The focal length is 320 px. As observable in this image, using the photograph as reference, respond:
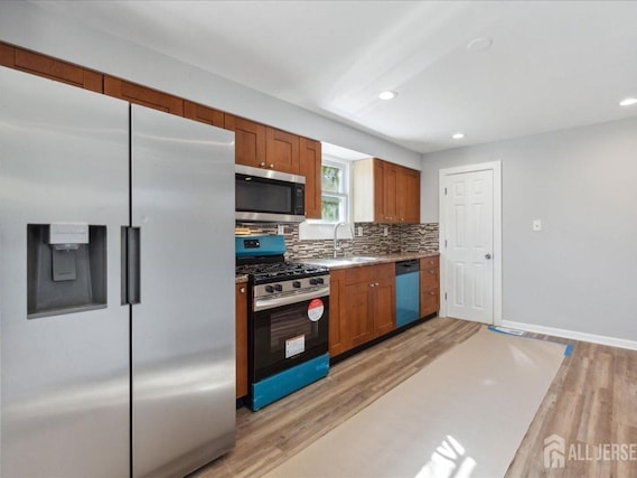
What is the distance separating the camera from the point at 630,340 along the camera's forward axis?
319 cm

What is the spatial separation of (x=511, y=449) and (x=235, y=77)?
3.02 metres

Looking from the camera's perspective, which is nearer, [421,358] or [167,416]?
[167,416]

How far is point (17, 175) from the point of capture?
120 cm

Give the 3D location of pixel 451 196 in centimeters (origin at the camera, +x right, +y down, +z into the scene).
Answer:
(189, -60, 445)

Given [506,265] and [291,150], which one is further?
[506,265]

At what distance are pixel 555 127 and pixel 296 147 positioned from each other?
9.69ft

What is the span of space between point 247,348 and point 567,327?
361cm

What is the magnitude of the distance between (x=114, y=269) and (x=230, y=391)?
91 cm

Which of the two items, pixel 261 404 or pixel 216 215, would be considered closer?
pixel 216 215

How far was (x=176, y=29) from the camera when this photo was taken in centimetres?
190

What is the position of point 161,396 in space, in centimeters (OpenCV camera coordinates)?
(-74, 75, 156)

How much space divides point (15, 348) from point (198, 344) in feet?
2.27

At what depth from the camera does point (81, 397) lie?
4.39 feet

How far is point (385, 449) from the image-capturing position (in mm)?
1802

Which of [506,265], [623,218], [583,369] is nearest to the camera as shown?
[583,369]

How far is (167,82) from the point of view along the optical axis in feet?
7.06

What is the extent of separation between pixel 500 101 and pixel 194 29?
100 inches

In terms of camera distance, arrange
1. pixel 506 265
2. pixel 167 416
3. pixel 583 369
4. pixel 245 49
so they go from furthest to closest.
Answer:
1. pixel 506 265
2. pixel 583 369
3. pixel 245 49
4. pixel 167 416

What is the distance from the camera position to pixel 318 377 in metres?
2.65

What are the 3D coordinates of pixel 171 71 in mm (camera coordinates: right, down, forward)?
(-962, -1108, 2170)

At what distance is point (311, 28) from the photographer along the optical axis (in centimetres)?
186

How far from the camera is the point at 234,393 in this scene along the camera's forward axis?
6.05 feet
